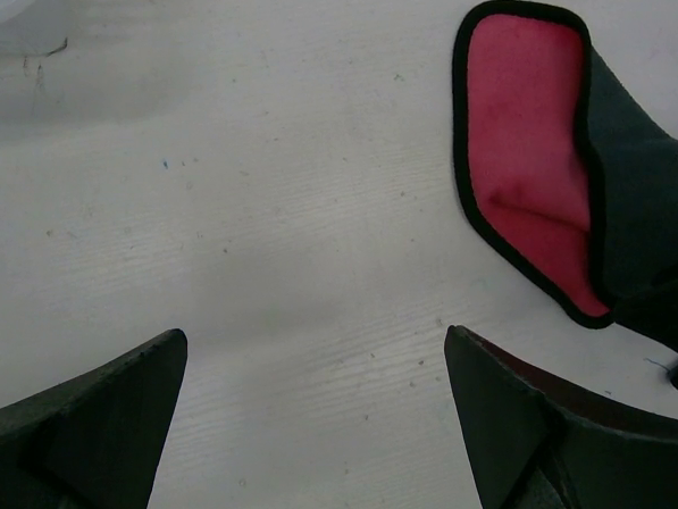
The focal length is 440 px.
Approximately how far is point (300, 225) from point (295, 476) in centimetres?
15.8

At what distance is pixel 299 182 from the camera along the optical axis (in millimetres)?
280

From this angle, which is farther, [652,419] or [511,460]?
[511,460]

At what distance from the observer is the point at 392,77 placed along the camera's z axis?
0.29 meters

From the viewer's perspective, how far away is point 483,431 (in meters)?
0.11

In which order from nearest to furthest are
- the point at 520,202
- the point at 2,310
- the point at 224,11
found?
the point at 2,310 → the point at 224,11 → the point at 520,202

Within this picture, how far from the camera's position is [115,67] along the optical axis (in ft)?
0.87

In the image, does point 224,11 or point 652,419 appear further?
point 224,11

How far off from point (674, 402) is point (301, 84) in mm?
347

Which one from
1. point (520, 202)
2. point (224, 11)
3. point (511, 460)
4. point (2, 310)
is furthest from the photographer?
point (520, 202)

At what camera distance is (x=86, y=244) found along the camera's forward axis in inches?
10.25

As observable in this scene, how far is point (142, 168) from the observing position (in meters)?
0.27

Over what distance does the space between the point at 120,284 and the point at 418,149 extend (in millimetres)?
204

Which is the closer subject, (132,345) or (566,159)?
(132,345)

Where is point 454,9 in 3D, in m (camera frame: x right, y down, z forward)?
(0.078, -0.166, 0.299)

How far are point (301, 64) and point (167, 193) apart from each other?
0.384 feet

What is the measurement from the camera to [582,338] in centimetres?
30.7

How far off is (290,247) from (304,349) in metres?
0.07

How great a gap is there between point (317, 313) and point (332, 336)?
1.8 cm

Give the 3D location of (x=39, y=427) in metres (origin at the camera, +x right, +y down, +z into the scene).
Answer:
(-0.051, 0.029, 0.074)

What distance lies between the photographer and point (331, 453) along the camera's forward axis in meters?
0.28

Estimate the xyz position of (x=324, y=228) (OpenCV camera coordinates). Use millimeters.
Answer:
(-9, -16, 282)

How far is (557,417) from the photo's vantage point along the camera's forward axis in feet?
0.25
